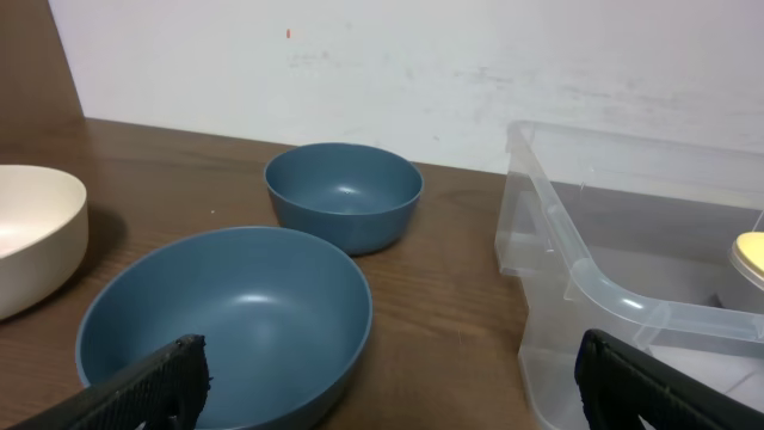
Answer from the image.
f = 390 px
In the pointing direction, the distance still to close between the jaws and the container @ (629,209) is 12.2 inches.
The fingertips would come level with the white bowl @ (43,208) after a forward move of 9.7 inches.
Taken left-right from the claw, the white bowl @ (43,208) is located 12.3 inches left.
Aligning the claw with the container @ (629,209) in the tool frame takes 10.5 inches right and 4.2 inches down.
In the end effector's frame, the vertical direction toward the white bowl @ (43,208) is down.
